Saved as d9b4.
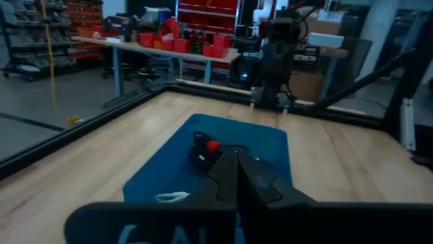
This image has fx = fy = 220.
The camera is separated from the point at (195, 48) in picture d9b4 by 2.35 m.
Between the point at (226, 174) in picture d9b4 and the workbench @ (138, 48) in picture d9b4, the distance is 2.59 m.
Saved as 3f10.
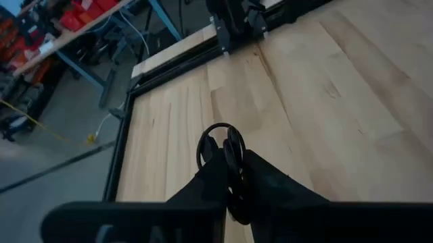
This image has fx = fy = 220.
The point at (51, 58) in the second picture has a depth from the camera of 4.26 m.
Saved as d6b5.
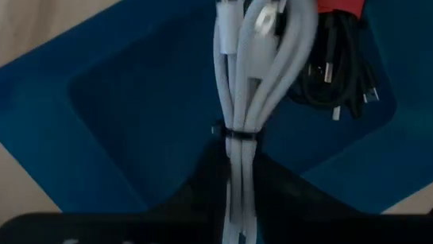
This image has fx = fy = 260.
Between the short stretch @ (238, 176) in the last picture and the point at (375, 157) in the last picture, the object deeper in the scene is the point at (375, 157) in the last picture.
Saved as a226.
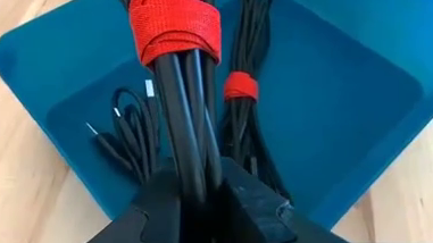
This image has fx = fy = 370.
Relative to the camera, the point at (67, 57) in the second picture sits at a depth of 2.55 m.
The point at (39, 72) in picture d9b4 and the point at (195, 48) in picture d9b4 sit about 2.81 m from each other.
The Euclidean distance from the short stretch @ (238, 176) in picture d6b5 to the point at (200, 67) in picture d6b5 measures 0.12 m.
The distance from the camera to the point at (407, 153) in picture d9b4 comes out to 0.54 m.
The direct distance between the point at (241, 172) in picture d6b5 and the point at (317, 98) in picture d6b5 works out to 0.10 m.
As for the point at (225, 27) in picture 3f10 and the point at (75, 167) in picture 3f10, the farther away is the point at (75, 167) in picture 3f10.
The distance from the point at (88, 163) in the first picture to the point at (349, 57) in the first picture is 3.10 m.
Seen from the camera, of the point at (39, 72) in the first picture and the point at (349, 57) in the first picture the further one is the point at (39, 72) in the first picture.
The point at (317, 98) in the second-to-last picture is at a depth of 0.17 m.
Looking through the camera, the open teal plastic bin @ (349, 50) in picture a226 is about 0.30 m away.
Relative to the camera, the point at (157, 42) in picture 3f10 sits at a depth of 2.72 m.
